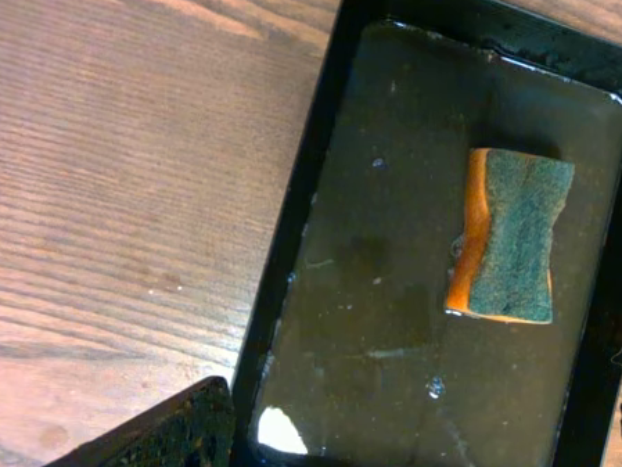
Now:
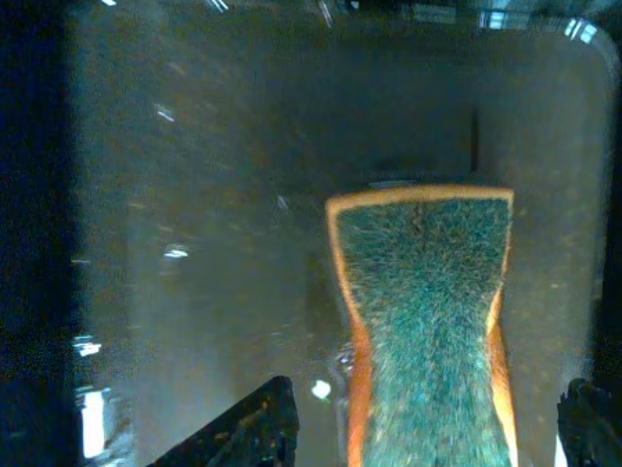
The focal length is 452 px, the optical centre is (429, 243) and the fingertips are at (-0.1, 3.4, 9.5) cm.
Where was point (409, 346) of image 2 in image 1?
[511, 229]
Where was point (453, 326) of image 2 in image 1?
[534, 224]
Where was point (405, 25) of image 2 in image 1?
[527, 71]
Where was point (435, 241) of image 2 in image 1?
[532, 179]
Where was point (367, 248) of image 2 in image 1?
[502, 170]
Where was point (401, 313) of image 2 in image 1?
[510, 210]
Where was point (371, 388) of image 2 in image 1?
[487, 245]
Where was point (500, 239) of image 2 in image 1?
[567, 183]
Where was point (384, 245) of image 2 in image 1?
[510, 171]
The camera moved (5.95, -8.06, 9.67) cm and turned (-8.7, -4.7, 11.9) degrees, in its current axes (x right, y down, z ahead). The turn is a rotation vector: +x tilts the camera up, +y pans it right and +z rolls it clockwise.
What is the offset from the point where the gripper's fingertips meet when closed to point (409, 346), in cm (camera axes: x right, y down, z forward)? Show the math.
In image 1: (511, 229)
Lens distortion: small
With the camera's turn undone = (511, 229) rotated by (8.7, 4.7, -11.9) degrees = (540, 138)
Parallax in y = 138 - 346 = -208 px
Pixels from centre = 138 - 243 = -105 px
Depth = (focal length * move down - pixels from centre * move ahead) / parallax = (452 * (-8.06) - (-105) * 9.67) / (-208) = (-3643.12 - (-1015.35)) / (-208) = -2627.77 / (-208) = 12.6 cm
Right of the camera = (x - centre x) * depth / focal length = (409 - 429) * 12.6 / 452 = -0.6 cm
Down from the camera = (y - centre y) * depth / focal length = (346 - 243) * 12.6 / 452 = 2.9 cm
From the fingertips = (right, down, depth) - fingertips = (-0.6, 2.9, 12.6) - (-0.1, 3.4, 9.5) = (-0.5, -0.5, 3.1) cm
Between the fingers? no
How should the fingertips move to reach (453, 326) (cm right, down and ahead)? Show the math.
In image 1: (534, 224)
Lens distortion: small
With the camera's turn undone = (534, 224) rotated by (8.7, 4.7, -11.9) degrees = (563, 127)
Parallax in y = 127 - 326 = -199 px
Pixels from centre = 127 - 243 = -116 px
Depth = (focal length * move down - pixels from centre * move ahead) / parallax = (452 * (-8.06) - (-116) * 9.67) / (-199) = (-3643.12 - (-1121.72)) / (-199) = -2521.4 / (-199) = 12.7 cm
Right of the camera = (x - centre x) * depth / focal length = (453 - 429) * 12.7 / 452 = 0.7 cm
Down from the camera = (y - centre y) * depth / focal length = (326 - 243) * 12.7 / 452 = 2.3 cm
From the fingertips = (right, down, depth) - fingertips = (0.7, 2.3, 12.7) - (-0.1, 3.4, 9.5) = (0.8, -1.1, 3.2) cm
Between the fingers? no
